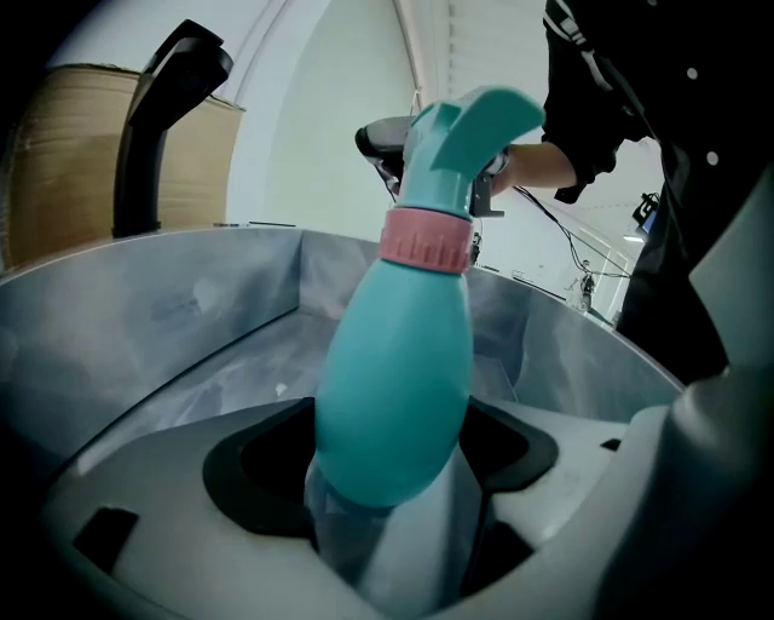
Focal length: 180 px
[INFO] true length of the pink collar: 2.9 centimeters
